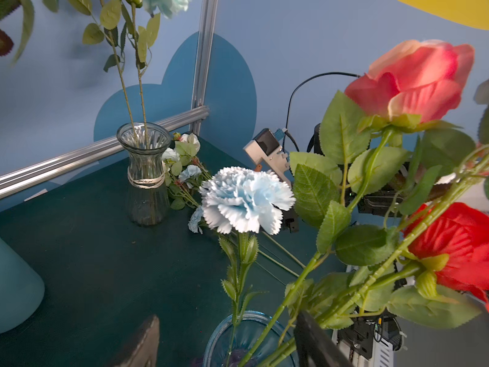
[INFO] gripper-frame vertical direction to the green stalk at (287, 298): Down.
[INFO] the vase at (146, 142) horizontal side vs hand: Left.
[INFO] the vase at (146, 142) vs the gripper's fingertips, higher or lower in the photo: Higher.
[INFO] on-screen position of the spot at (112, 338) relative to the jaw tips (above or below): Below.
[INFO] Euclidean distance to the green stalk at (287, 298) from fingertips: 6 inches.
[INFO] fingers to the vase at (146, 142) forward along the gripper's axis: 13 inches.
